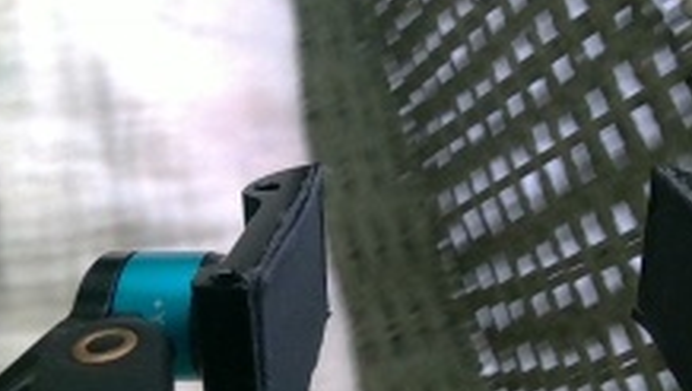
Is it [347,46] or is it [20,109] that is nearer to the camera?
[20,109]

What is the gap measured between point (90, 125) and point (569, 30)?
0.13 metres

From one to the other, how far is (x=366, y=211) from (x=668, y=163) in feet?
0.32

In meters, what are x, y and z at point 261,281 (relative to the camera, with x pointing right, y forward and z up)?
(-0.009, 0.074, -0.009)

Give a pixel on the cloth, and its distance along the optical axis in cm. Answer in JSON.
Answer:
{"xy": [128, 93], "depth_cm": 20.1}

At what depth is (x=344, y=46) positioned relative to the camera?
23.8 cm

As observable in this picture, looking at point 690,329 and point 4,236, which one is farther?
point 4,236

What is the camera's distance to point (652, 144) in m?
0.14

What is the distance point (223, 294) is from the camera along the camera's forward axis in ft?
0.24

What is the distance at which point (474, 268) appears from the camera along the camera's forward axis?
20.7cm

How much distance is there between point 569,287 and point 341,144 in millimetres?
87

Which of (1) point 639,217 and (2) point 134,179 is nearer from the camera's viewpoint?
(1) point 639,217

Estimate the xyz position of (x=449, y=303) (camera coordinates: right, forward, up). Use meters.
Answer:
(0.033, 0.215, -0.034)

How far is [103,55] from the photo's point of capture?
0.20 meters

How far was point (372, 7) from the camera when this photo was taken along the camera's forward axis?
0.24m

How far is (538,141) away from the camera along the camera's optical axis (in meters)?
0.18

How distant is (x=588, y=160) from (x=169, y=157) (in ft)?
0.37

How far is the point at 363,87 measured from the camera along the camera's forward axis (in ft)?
0.77
